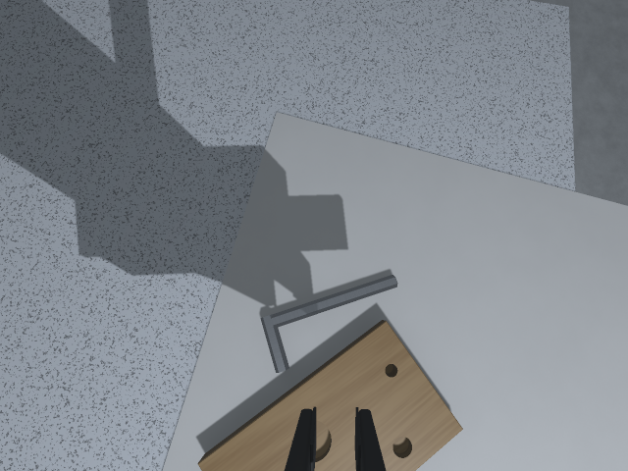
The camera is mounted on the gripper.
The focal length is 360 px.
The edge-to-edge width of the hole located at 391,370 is 7 mm.
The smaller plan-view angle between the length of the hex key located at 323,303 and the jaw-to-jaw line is 19°.
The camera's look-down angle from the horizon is 78°.
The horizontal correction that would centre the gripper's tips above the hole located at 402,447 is 49 mm.
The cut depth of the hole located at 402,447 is 7 mm.
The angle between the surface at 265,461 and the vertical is 90°.
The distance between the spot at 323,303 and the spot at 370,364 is 43 mm.
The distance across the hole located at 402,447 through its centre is 11 mm.
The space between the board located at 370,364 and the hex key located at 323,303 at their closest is 10 mm.
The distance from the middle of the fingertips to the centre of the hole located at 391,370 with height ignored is 36 mm.
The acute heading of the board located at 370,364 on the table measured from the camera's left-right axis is 35°.
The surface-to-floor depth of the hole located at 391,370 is 12 mm.
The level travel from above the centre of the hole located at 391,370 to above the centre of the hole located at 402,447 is 39 mm.
